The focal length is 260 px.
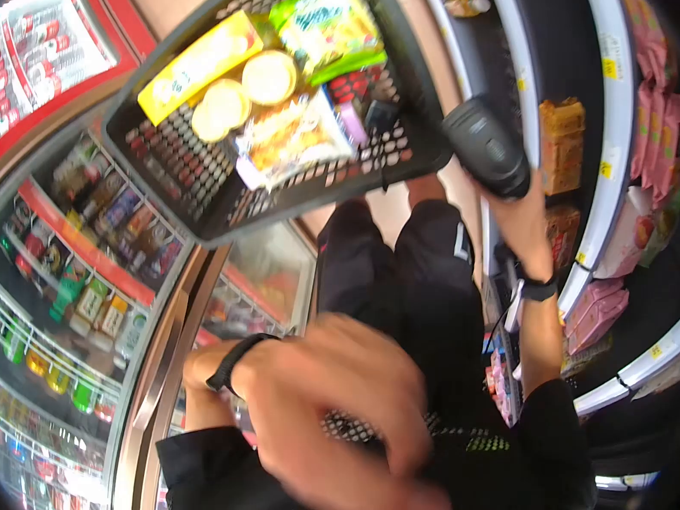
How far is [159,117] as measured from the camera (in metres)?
0.314

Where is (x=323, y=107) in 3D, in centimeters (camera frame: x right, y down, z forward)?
(-2.3, -21.8, 34.8)

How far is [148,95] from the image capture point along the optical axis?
28.1 centimetres

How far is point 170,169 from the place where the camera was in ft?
1.421

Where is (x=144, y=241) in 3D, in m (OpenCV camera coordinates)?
(-0.606, -0.036, 0.659)

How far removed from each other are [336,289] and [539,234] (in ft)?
1.163

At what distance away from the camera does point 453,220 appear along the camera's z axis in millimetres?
547

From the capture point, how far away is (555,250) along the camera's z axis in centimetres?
59.5

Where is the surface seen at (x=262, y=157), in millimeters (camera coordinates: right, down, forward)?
(-130, -165, 414)

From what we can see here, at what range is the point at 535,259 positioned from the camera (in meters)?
0.221

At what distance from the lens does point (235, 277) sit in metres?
0.968

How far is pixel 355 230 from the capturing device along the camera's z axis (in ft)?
1.851

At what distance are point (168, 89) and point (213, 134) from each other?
14.0 cm

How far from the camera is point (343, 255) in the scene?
0.526 m

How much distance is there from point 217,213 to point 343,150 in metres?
0.320
